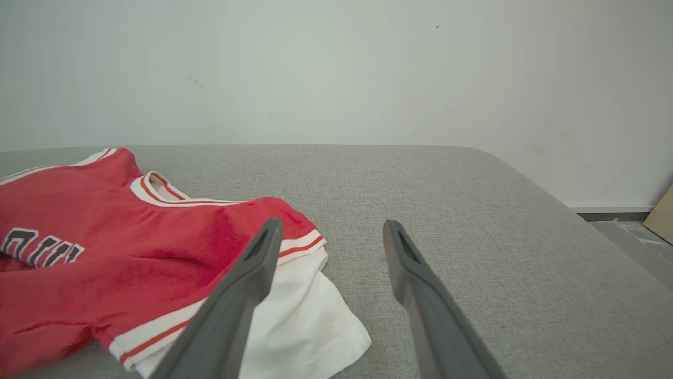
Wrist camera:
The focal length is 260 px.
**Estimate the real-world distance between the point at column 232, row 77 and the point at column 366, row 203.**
approx. 18.9 in

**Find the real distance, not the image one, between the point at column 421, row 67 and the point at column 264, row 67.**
approx. 14.0 in

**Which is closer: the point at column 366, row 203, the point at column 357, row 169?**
the point at column 366, row 203

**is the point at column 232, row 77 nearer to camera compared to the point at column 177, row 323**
no

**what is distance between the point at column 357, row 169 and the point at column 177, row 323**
approx. 10.4 in

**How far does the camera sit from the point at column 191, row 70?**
approx. 22.6 in

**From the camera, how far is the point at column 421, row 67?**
approx. 23.4 in

